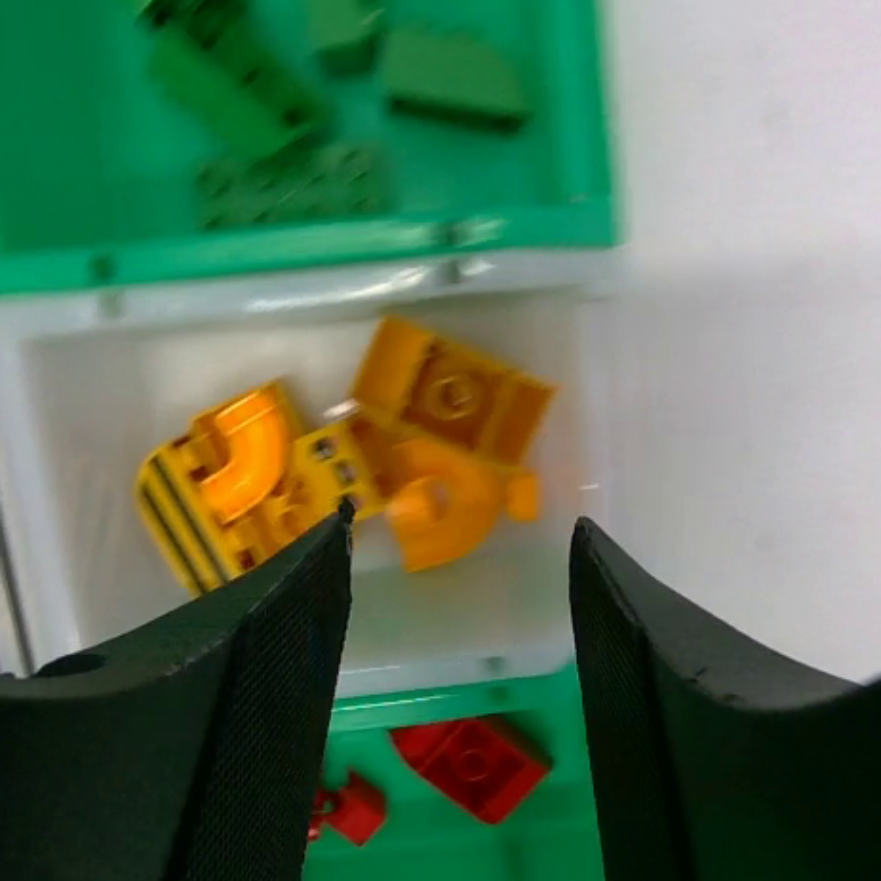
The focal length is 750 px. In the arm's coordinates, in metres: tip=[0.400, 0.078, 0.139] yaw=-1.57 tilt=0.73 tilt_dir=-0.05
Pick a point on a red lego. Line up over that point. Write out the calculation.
Red lego: at (480, 760)
Spot straight below the gripper: (459, 451)
Gap right in the picture ~ 0.008 m
Gap up in the picture ~ -0.122 m
Picture right, in the arm's axes = (cos(yaw), sin(yaw)) = (cos(-1.57), sin(-1.57)) = (0.001, -1.000)
Picture up, in the arm's axes = (-sin(yaw), cos(yaw)) = (1.000, 0.001)
Move = gap right * picture right + gap up * picture up = 0.008 * (0.001, -1.000) + (-0.122) * (1.000, 0.001) = (-0.122, -0.008) m
Goal = tip + move = (0.400, 0.078) + (-0.122, -0.008) = (0.278, 0.070) m
Length of the move = sqrt((-0.122)**2 + (-0.008)**2) = 0.122 m
Lined up already (within 0.02 m)? 0.122 >= 0.02, so no
